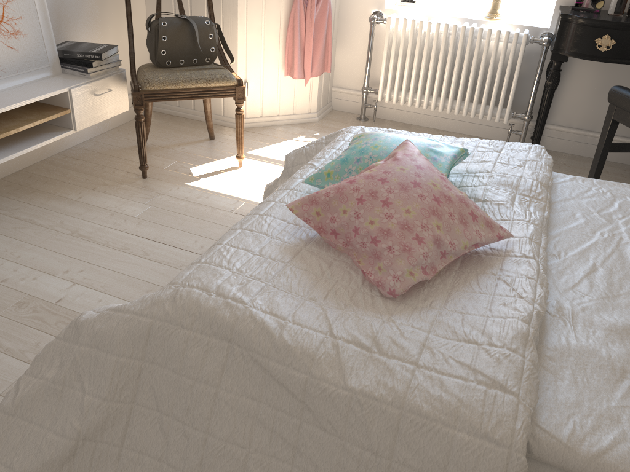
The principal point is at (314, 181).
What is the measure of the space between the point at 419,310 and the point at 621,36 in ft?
7.13

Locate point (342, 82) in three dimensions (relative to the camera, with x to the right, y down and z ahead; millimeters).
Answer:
(185, -655, 3596)

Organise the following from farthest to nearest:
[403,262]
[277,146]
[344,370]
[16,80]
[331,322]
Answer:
[277,146]
[16,80]
[403,262]
[331,322]
[344,370]

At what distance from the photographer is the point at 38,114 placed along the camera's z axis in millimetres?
2275

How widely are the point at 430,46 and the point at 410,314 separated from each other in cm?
250

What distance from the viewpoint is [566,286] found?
1183 mm

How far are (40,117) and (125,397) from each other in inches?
63.5

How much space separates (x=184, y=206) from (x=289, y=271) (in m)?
1.35

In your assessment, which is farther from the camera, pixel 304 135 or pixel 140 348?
pixel 304 135

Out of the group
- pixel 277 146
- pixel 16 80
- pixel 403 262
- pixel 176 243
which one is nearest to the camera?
pixel 403 262

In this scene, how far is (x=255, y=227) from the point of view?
127 cm

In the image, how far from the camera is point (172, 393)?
993 mm

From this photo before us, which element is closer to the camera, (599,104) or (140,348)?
(140,348)

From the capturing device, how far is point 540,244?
4.06 ft

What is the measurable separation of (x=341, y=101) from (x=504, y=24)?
111 cm

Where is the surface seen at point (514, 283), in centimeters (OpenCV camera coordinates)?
(40, 20, 109)

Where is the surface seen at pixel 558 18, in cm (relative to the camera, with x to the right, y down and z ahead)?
(129, -86, 286)

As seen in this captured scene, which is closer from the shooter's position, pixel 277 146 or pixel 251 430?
pixel 251 430

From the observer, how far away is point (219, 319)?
99 cm

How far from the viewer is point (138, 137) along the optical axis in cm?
248

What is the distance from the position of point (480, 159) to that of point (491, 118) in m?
1.64

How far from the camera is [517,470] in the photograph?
770 millimetres

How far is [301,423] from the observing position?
0.91 metres
